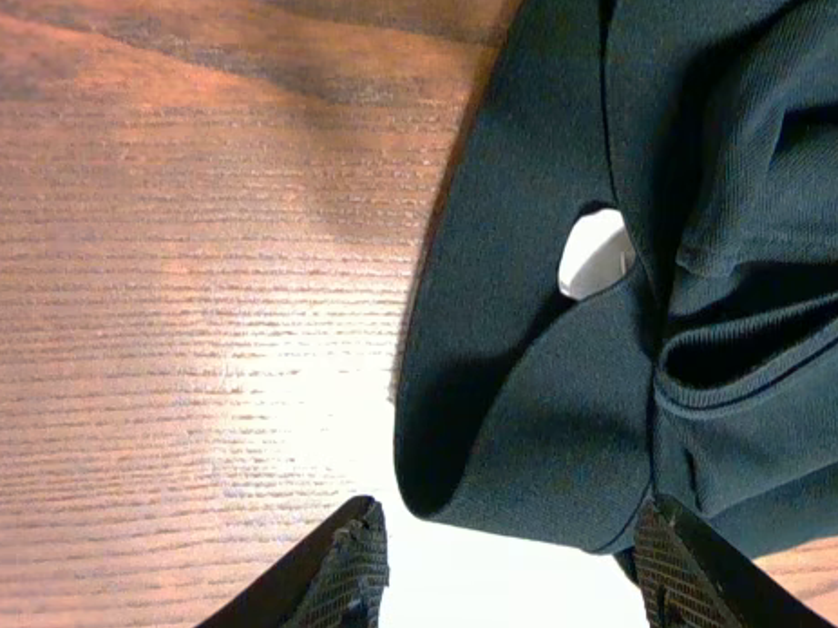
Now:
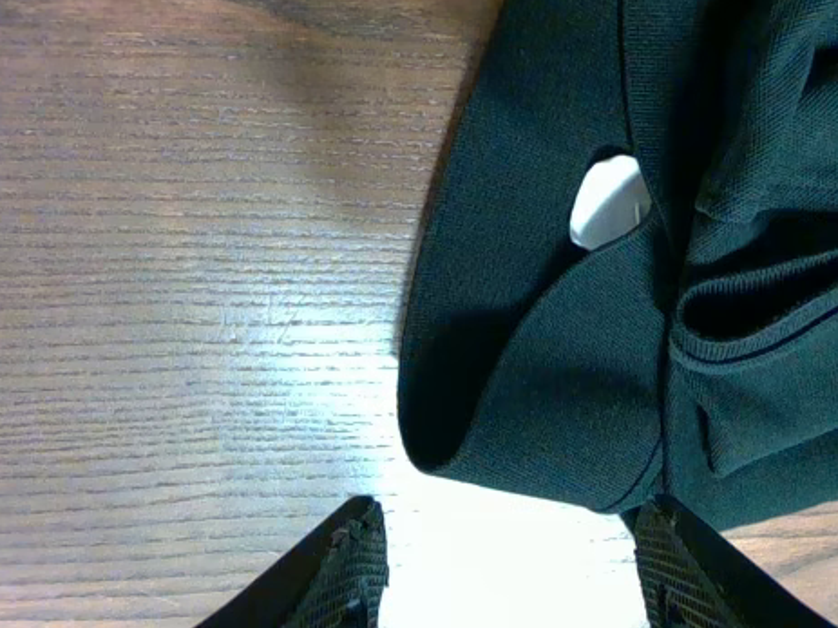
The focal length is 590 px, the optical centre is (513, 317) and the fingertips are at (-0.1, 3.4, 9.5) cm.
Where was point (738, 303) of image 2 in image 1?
[719, 352]
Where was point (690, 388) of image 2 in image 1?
[676, 431]
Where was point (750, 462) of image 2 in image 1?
[738, 502]
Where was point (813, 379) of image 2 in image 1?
[796, 421]
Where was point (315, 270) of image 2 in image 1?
[314, 322]
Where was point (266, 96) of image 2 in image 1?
[268, 160]
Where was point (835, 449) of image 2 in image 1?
[822, 488]
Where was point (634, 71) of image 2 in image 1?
[617, 132]
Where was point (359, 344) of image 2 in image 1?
[356, 391]
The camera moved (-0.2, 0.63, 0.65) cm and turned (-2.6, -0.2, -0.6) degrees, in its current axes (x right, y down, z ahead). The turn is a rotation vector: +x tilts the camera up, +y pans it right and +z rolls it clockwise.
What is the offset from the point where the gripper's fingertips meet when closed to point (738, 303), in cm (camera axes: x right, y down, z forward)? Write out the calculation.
In image 1: (719, 352)
Lens distortion: small
Corrected for the turn = (719, 352) rotated by (2.6, 0.2, 0.6) degrees = (721, 327)
Disparity in y = 327 - 303 = 24 px
Pixels from centre = 327 - 317 = 10 px
Depth = (focal length × move down - pixels from centre × move ahead) / disparity = (590 × 0.63 - 10 × 0.65) / 24 = (371.7 - 6.5) / 24 = 365.2 / 24 = 15.2 cm
Right of the camera = (x - centre x) × depth / focal length = (738 - 513) × 15.2 / 590 = 5.8 cm
Down from the camera = (y - centre y) × depth / focal length = (303 - 317) × 15.2 / 590 = -0.4 cm
Offset = (right, down, depth) - fingertips = (5.8, -0.4, 15.2) - (-0.1, 3.4, 9.5) = (5.9, -3.8, 5.7) cm
Between the fingers? no
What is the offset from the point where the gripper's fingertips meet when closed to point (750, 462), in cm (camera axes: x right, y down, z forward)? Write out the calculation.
In image 1: (738, 502)
Lens distortion: small
Corrected for the turn = (738, 502) rotated by (2.6, 0.2, 0.6) degrees = (736, 476)
Disparity in x = 736 - 750 = -14 px
Pixels from centre = 736 - 513 = 223 px
Depth = (focal length × move right - pixels from centre × move ahead) / disparity = (590 × (-0.2) - 223 × 0.65) / (-14) = (-118 - 144.95) / (-14) = -262.95 / (-14) = 18.8 cm
Right of the camera = (x - centre x) × depth / focal length = (750 - 513) × 18.8 / 590 = 7.6 cm
Down from the camera = (y - centre y) × depth / focal length = (462 - 317) × 18.8 / 590 = 4.6 cm
Offset = (right, down, depth) - fingertips = (7.6, 4.6, 18.8) - (-0.1, 3.4, 9.5) = (7.7, 1.2, 9.3) cm
Between the fingers? no
